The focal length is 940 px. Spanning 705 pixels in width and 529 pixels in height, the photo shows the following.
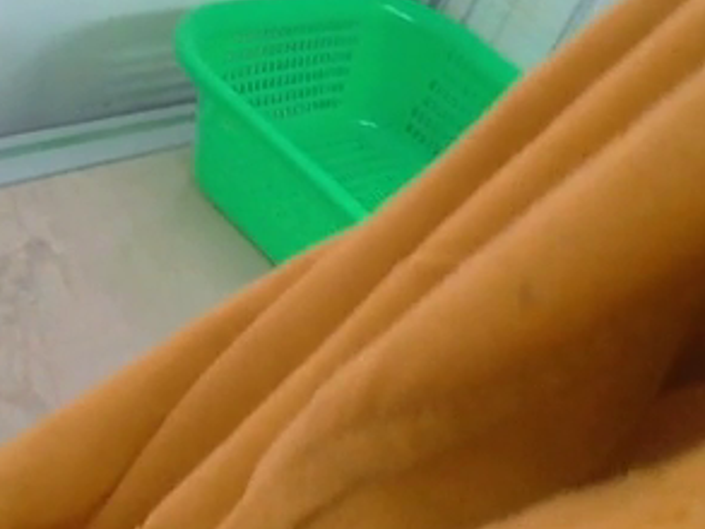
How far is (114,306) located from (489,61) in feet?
1.112

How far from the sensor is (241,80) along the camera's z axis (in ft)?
2.051

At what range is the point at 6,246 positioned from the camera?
1.678 feet

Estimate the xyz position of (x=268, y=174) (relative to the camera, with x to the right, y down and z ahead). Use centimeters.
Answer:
(-4.7, -4.9, 53.6)

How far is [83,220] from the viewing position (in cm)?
55.1

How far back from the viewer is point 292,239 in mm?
550

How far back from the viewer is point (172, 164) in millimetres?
622

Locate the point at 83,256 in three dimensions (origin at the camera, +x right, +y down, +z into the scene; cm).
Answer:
(-15.1, -0.4, 52.9)

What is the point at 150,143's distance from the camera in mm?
633

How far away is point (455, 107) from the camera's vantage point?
71.8cm

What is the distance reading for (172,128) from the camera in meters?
0.659

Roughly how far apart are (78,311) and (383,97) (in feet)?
1.087

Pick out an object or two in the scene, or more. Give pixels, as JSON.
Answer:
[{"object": "shirt", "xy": [602, 515]}]

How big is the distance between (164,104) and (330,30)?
6.32 inches
